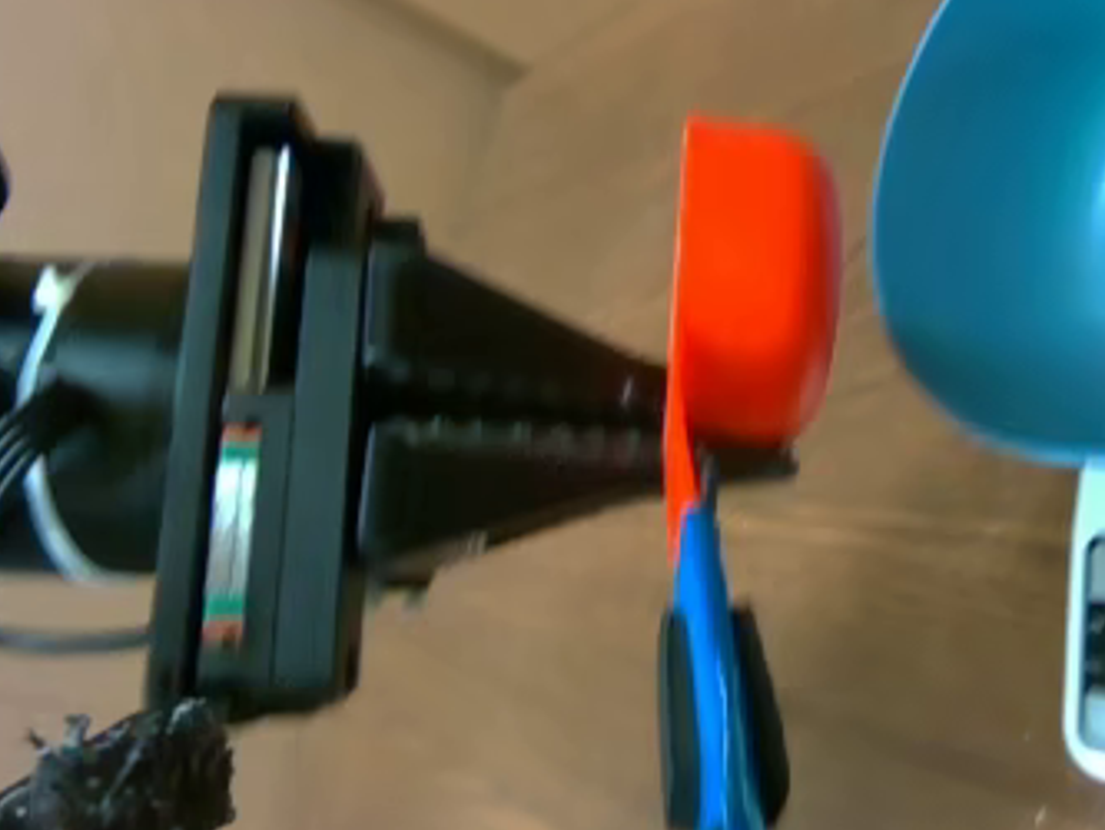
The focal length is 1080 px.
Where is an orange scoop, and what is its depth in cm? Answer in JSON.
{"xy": [754, 280], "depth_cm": 17.9}
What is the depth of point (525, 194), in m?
0.84
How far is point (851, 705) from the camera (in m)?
0.38
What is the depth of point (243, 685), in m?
0.15
